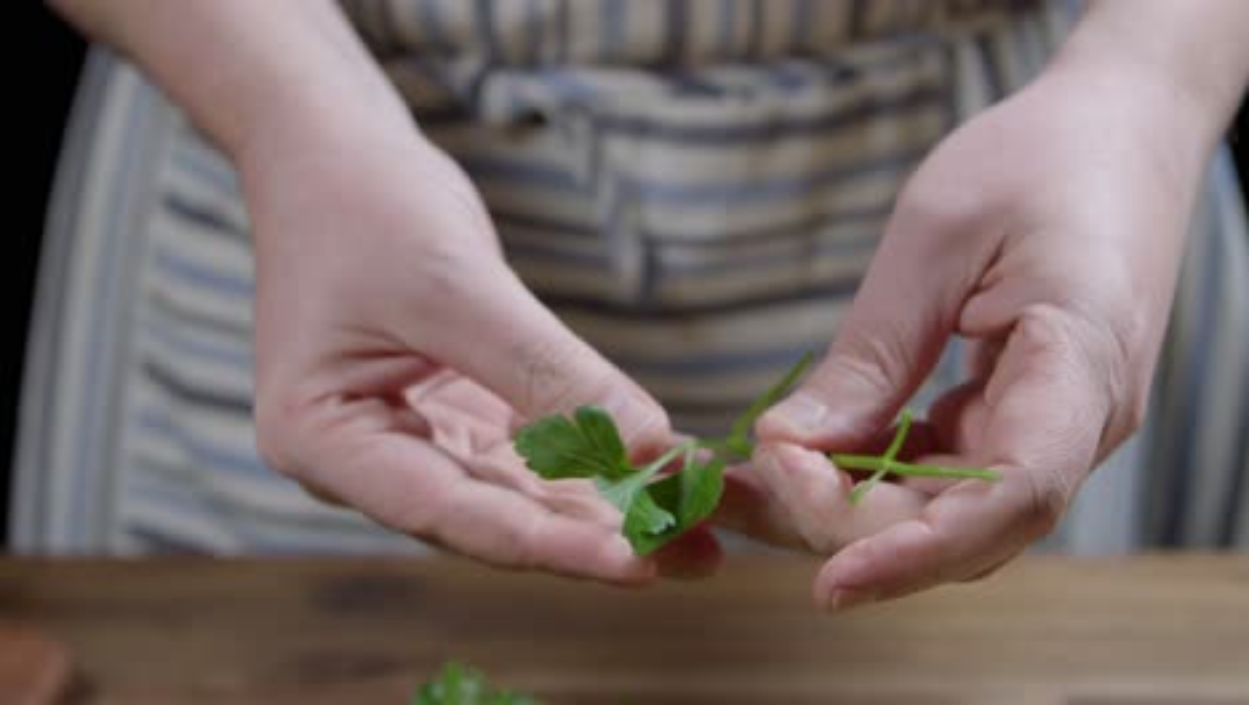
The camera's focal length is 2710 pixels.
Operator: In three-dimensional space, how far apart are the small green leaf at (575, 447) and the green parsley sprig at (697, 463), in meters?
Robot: 0.032 m
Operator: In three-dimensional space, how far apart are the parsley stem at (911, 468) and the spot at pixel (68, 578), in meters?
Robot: 0.315 m
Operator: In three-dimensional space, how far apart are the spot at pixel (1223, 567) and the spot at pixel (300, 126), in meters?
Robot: 0.316 m
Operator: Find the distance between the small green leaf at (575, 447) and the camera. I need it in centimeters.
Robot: 61.7 cm
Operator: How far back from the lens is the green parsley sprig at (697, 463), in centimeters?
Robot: 63.1 cm
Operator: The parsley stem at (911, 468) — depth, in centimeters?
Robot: 61.3 cm
